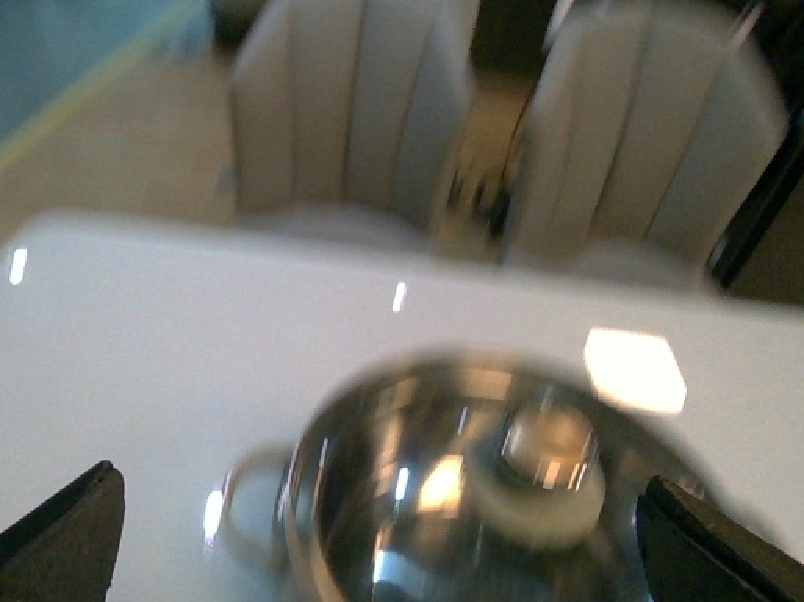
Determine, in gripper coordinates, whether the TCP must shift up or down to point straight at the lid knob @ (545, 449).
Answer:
Down.
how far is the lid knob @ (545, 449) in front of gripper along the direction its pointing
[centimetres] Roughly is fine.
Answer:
About 15 cm.
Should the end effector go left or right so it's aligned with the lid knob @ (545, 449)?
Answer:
Right.
